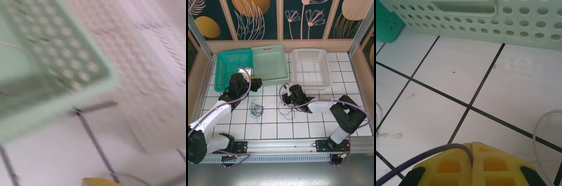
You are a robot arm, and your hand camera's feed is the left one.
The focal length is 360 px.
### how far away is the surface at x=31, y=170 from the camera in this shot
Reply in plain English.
The surface at x=31, y=170 lies at roughly 32.5 cm from the camera.

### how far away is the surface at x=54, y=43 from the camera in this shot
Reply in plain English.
The surface at x=54, y=43 lies at roughly 36.0 cm from the camera.

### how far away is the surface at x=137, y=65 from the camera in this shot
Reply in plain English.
The surface at x=137, y=65 lies at roughly 35.6 cm from the camera.

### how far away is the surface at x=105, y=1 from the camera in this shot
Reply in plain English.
The surface at x=105, y=1 lies at roughly 35.6 cm from the camera.

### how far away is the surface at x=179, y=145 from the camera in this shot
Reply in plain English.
The surface at x=179, y=145 lies at roughly 37.0 cm from the camera.

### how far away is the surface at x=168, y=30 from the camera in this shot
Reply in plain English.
The surface at x=168, y=30 lies at roughly 55.9 cm from the camera.

